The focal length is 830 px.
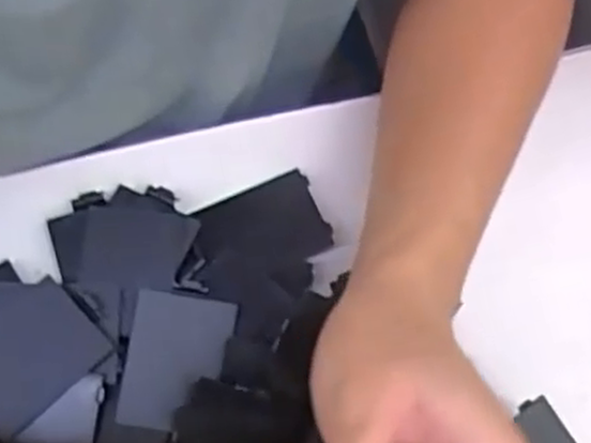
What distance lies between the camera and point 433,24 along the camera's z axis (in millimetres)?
393

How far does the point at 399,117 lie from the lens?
0.38 meters

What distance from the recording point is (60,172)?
1.367ft

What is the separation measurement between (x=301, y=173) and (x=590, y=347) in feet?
0.54

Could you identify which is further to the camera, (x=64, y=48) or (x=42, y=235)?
(x=42, y=235)

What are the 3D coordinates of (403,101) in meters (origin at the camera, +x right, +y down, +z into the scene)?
(0.049, -0.055, 0.382)

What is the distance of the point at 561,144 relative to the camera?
43.5cm

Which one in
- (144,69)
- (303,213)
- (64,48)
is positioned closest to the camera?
(64,48)

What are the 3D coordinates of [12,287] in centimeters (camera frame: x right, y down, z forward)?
(-13.1, 3.0, 37.8)

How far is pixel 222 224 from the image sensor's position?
0.40m

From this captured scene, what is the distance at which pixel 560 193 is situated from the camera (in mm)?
426

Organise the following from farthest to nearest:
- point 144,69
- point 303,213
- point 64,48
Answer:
point 303,213, point 144,69, point 64,48

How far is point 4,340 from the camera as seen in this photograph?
36.9 centimetres

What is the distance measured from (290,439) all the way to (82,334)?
106 mm

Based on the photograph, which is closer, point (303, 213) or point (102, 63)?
point (102, 63)

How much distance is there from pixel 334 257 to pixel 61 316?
13.1 cm

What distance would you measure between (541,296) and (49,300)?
23.5cm

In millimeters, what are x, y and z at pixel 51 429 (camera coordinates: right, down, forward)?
(-107, 92, 360)

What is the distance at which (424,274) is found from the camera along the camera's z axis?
299 millimetres

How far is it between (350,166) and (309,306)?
8.1 centimetres

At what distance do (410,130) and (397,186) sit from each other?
1.57 inches

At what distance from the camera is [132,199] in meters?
0.40

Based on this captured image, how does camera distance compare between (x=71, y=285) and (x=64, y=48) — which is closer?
(x=64, y=48)
